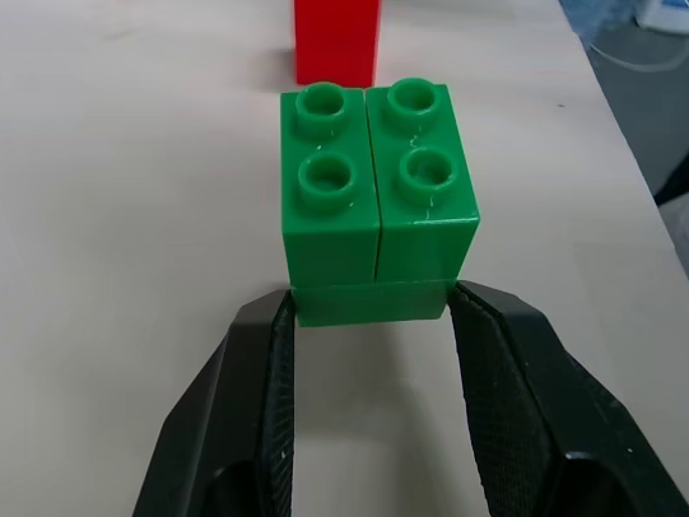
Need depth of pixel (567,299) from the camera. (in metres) 0.13 metres
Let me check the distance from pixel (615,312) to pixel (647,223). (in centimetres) 4 centimetres
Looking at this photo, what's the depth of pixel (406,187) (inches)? 3 inches
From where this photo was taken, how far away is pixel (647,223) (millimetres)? 155 millimetres
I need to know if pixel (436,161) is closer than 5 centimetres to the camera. no
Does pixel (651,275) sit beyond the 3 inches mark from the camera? yes
